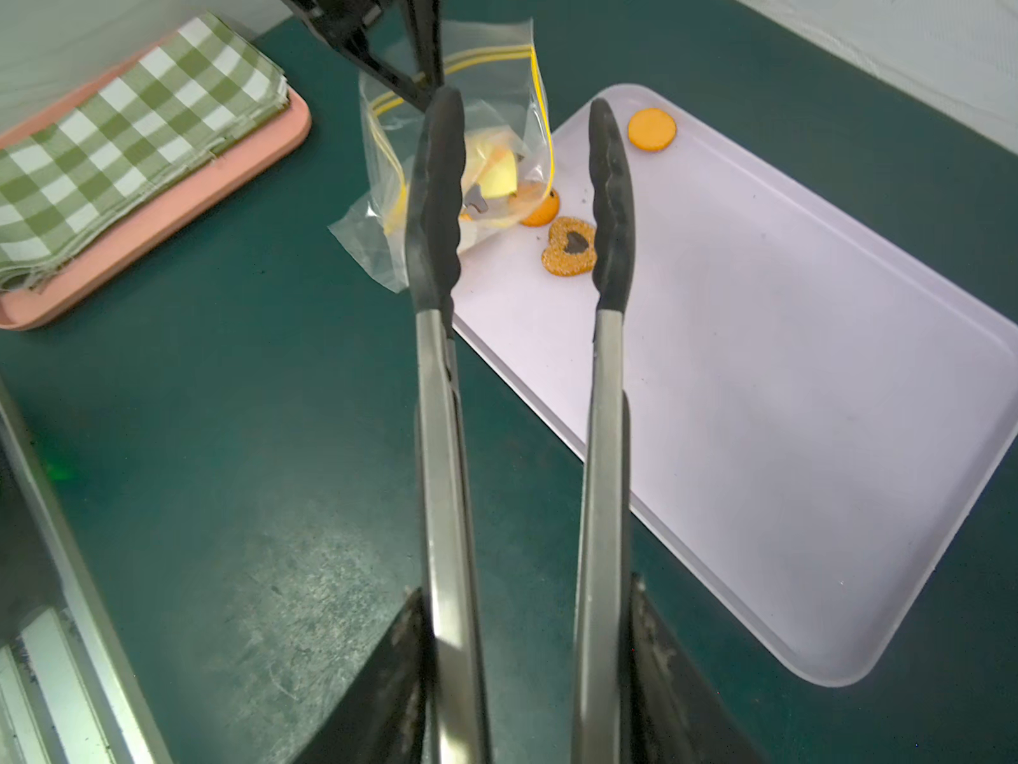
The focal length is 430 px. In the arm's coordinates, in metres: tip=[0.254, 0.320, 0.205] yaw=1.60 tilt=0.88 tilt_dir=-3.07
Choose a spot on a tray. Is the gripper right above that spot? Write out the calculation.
Tray: pixel (821, 409)
Spot straight below the gripper: (541, 592)
Offset right in the image: about 0.195 m
Offset up in the image: about 0.107 m
Image right, in the arm's axes = (cos(yaw), sin(yaw)) = (cos(1.60), sin(1.60)) = (-0.029, 1.000)
Image up, in the arm's axes = (-sin(yaw), cos(yaw)) = (-1.000, -0.029)
Move = offset right * image right + offset up * image up = 0.195 * (-0.029, 1.000) + 0.107 * (-1.000, -0.029) = (-0.113, 0.192) m
Target = tip + move = (0.254, 0.320) + (-0.113, 0.192) = (0.141, 0.512) m
Length of the move = sqrt((-0.113)^2 + 0.192^2) = 0.223 m
Lined up (within 0.02 m)? 0.223 >= 0.02, so no
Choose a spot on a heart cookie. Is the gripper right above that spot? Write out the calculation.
Heart cookie: pixel (570, 245)
Spot straight below the gripper: (541, 592)
Offset right in the image: about 0.027 m
Offset up in the image: about 0.239 m
Image right, in the arm's axes = (cos(yaw), sin(yaw)) = (cos(1.60), sin(1.60)) = (-0.029, 1.000)
Image up, in the arm's axes = (-sin(yaw), cos(yaw)) = (-1.000, -0.029)
Move = offset right * image right + offset up * image up = 0.027 * (-0.029, 1.000) + 0.239 * (-1.000, -0.029) = (-0.240, 0.020) m
Target = tip + move = (0.254, 0.320) + (-0.240, 0.020) = (0.014, 0.340) m
Length of the move = sqrt((-0.240)^2 + 0.020^2) = 0.241 m
Lined up (within 0.02 m)? 0.241 >= 0.02, so no
